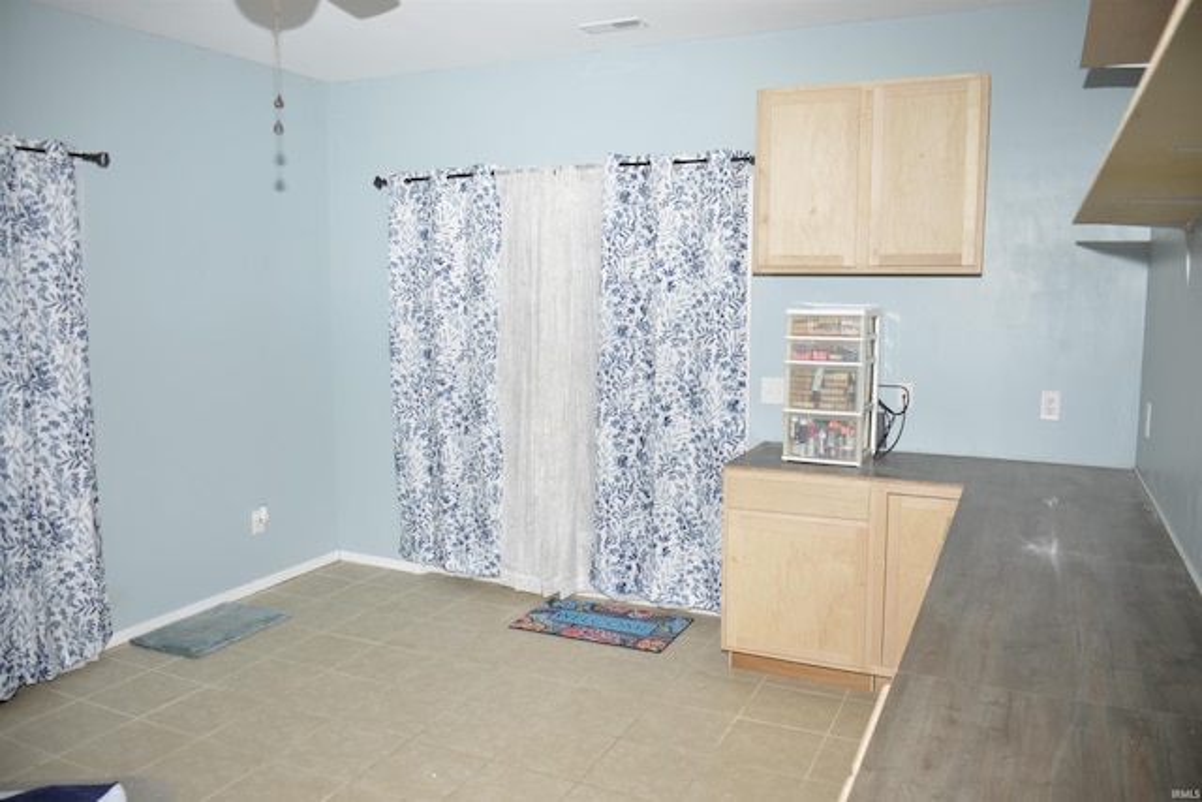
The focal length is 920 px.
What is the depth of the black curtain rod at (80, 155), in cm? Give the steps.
Opposite edges: (16, 150), (110, 158)
Real span ≈ 38.1 cm
Apparent span = √((110 - 16)² + (158 - 150)²) = 94 px
Distance = focal length · real span / apparent span = 920 · 38.1 / 94 = 372.9 cm
